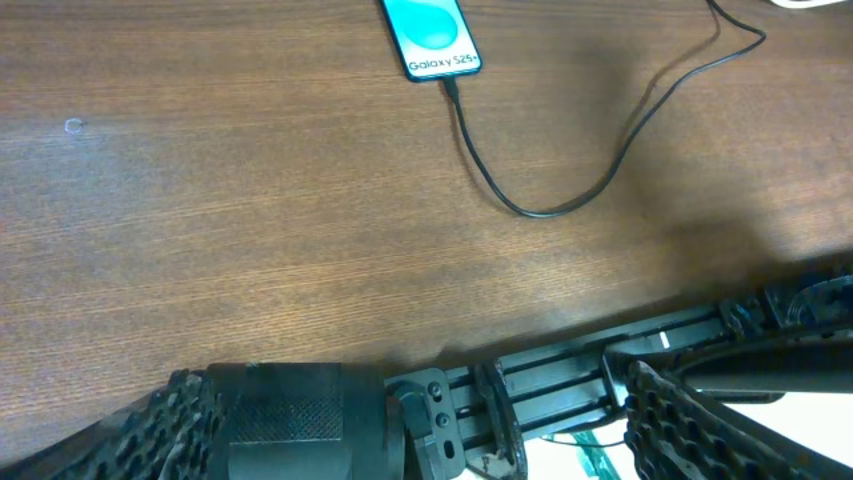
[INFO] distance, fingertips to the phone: 37.4 cm
